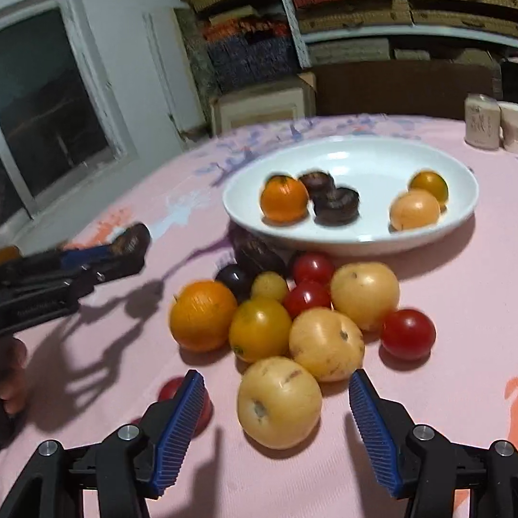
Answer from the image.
**What gripper opening do I need for the yellow fruit at (278, 402)?**
3.8 cm.

**What distance is the yellow fruit at (278, 402) from the camera at?**
11.5 cm.

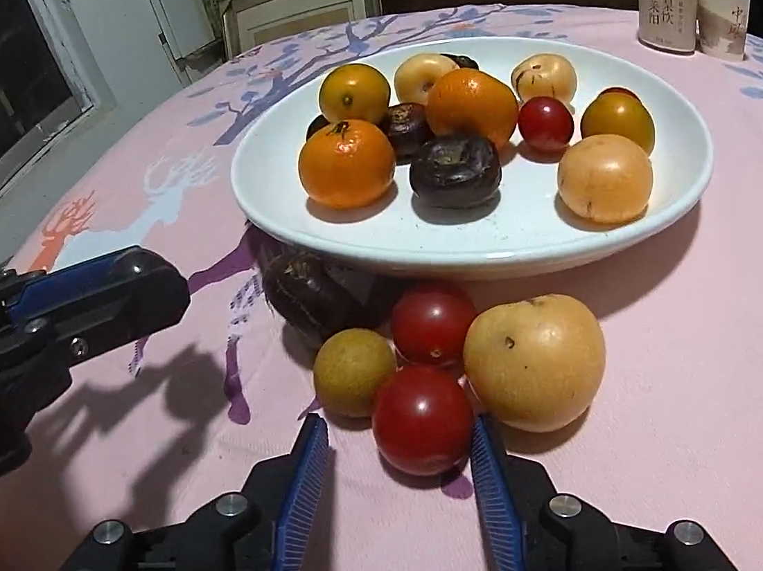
**What gripper opening do I need for the red tomato at (423, 419)?**
2.8 cm.

**What distance is the red tomato at (423, 419) from the camera at?**
11.1 cm.

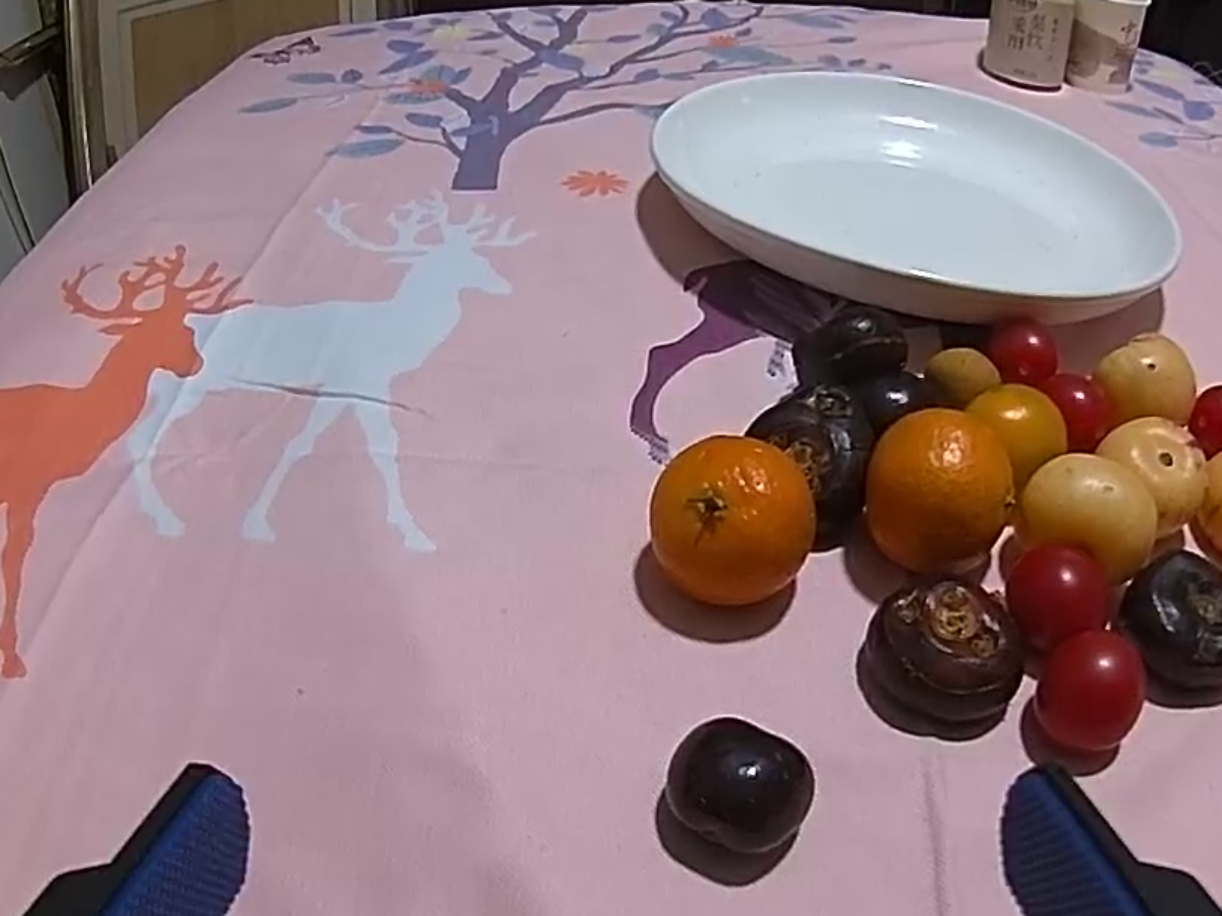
**What gripper opening do I need for the lone dark plum at (736, 783)?**
3.2 cm.

**What distance is the empty white oval plate at (915, 194) from the camera at?**
43.2 cm.

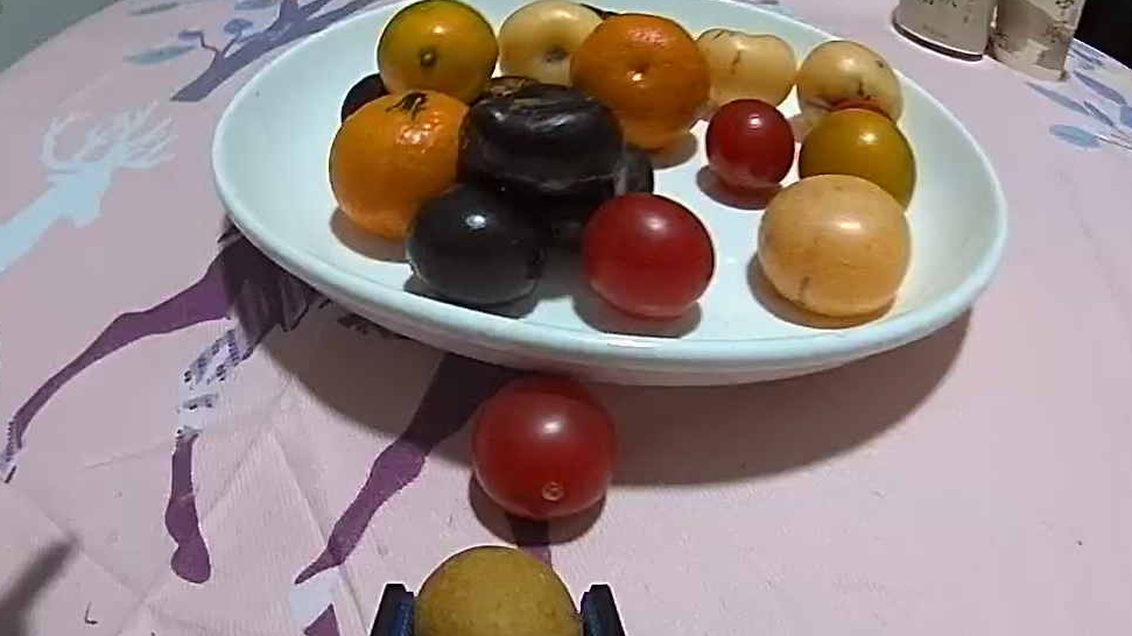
**What gripper opening do I need for the red fruit at (543, 449)?**
2.9 cm.

**What distance is the plain white plate at (950, 285) from the camera at?**
14.7 cm.

